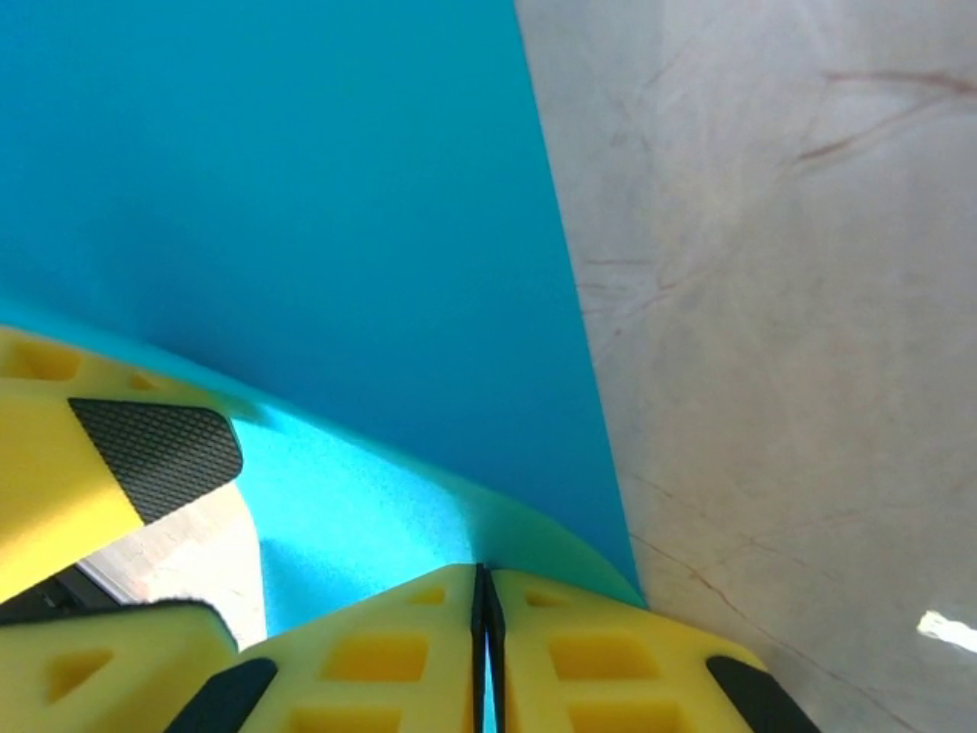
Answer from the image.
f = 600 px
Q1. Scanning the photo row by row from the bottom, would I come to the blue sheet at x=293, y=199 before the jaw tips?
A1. No.

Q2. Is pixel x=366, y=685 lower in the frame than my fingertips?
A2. Yes.

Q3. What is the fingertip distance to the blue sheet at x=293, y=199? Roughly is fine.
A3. 6 centimeters.

